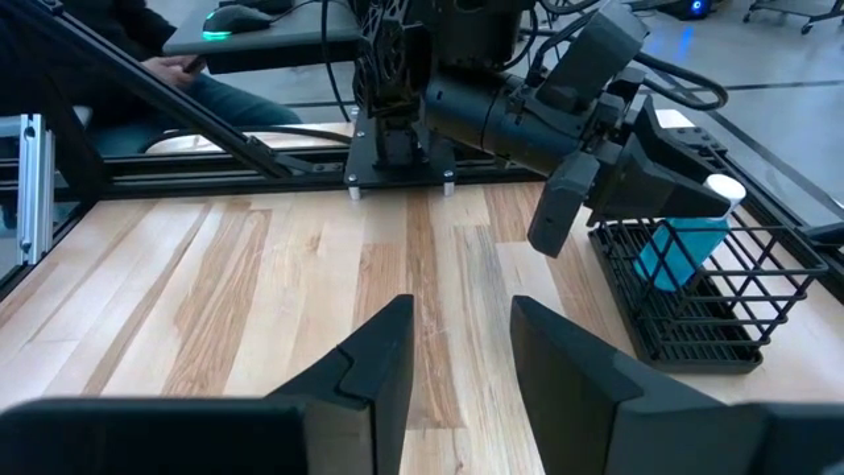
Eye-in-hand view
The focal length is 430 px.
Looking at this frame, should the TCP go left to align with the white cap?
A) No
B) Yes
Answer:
A) No
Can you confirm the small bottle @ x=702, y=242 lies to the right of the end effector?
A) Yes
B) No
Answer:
A) Yes
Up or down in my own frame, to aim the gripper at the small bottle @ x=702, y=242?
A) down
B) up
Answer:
A) down
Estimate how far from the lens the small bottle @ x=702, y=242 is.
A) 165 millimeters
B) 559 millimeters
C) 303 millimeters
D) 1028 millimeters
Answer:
C) 303 millimeters
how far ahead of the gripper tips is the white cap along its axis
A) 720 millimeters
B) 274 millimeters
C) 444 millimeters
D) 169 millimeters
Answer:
D) 169 millimeters
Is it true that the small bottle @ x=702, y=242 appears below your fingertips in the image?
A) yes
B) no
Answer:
B) no
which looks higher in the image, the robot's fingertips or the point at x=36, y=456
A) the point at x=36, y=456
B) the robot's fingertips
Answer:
B) the robot's fingertips
